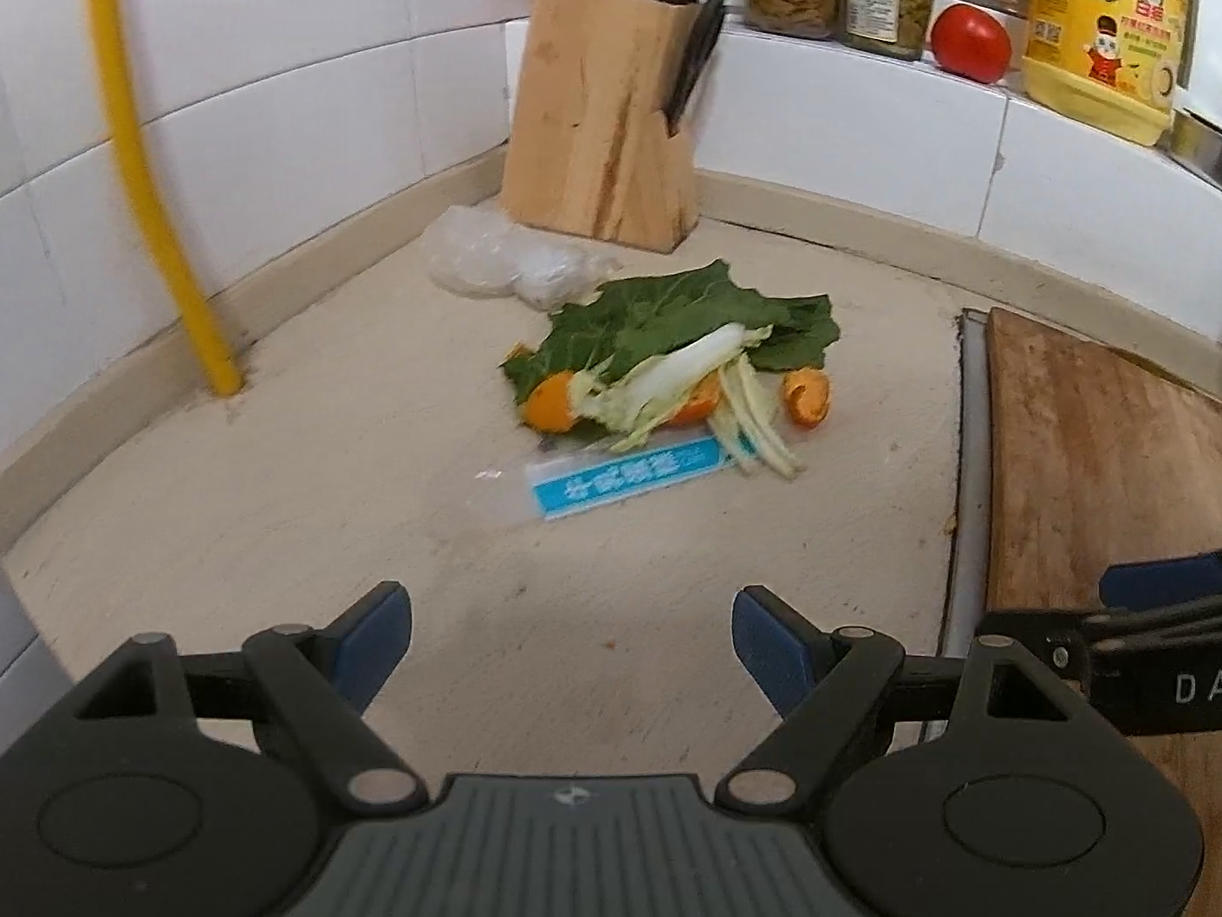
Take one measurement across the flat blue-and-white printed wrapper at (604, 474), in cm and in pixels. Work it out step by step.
Physical span ≈ 9.3 cm
Endpoints: (531, 494), (720, 445)
Span in the image = sqrt((720 - 531)^2 + (494 - 445)^2) = 195 px
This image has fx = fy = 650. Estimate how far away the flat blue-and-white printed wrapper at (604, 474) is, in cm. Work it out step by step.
Distance = focal length * physical span / span in the image = 650 * 9.3 / 195 = 31.0 cm
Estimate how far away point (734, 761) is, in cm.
19.4
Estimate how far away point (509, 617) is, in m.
0.241
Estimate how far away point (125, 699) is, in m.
0.072
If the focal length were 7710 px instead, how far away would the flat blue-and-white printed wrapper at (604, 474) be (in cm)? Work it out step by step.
Distance = focal length * physical span / span in the image = 7710 * 9.3 / 195 = 367.7 cm
